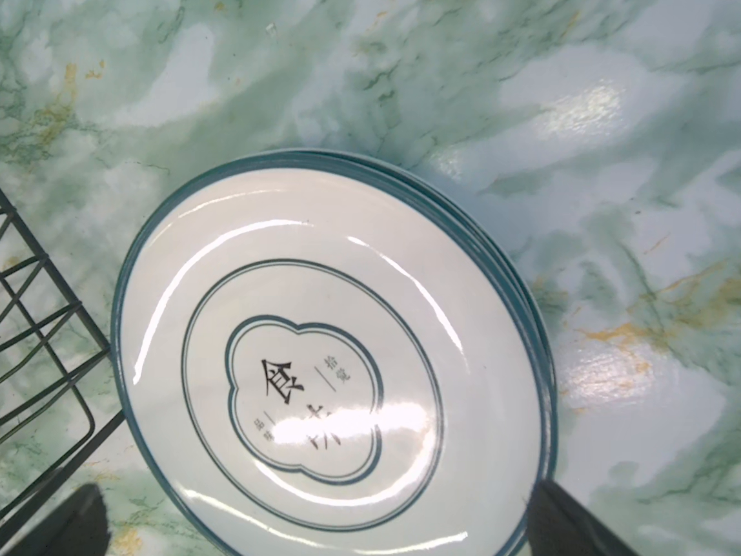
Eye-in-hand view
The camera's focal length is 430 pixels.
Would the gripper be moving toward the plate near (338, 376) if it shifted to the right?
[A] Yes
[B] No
[A]
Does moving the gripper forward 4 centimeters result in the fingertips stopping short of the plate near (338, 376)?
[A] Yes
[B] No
[A]
